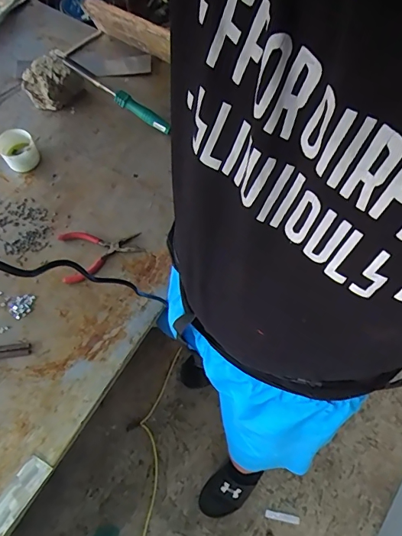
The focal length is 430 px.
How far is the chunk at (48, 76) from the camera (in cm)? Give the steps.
Edges: (33, 60), (68, 104)
Physical size across the line of sight ≈ 11.7 cm
Size in the image = √((68 − 33)² + (104 − 60)²) = 56 px
Depth = focal length × physical size ÷ size in the image = 430 × 11.7 ÷ 56 = 89.8 cm
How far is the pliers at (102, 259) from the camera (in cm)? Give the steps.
Edges: (62, 241), (140, 232)
Physical size across the line of sight ≈ 14.1 cm
Size in the image = √((140 − 62)² + (241 − 232)²) = 79 px
Depth = focal length × physical size ÷ size in the image = 430 × 14.1 ÷ 79 = 76.7 cm
